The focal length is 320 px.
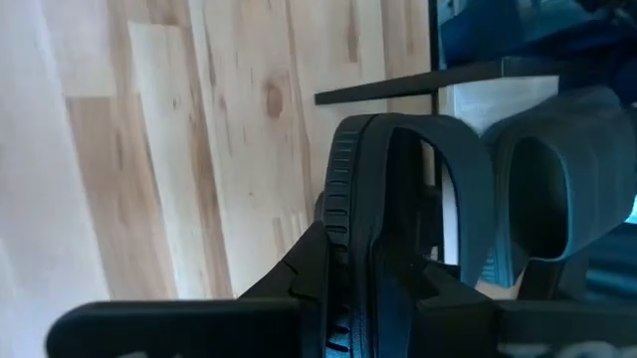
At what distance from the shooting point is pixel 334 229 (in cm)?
9.4

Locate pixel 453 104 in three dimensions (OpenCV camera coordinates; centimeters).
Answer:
(8.8, -5.1, 21.2)

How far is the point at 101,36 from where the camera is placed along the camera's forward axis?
21.2cm

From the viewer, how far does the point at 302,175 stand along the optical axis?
321 millimetres

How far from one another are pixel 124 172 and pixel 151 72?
75 millimetres

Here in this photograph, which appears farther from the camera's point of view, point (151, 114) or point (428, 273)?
point (151, 114)

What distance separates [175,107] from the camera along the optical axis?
0.802 ft

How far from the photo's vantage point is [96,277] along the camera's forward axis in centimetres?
22.1

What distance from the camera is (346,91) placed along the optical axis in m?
0.285

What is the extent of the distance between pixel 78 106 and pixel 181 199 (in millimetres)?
91

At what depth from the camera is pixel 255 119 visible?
286 millimetres

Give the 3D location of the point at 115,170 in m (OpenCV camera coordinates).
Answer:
(-0.143, -0.008, 0.223)

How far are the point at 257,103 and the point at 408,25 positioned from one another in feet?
0.791

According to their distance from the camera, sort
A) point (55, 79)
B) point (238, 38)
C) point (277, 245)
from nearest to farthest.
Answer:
point (55, 79) < point (238, 38) < point (277, 245)

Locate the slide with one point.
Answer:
[399, 199]

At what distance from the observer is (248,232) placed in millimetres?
290

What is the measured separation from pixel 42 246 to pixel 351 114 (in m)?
0.285

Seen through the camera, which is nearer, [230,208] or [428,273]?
[428,273]
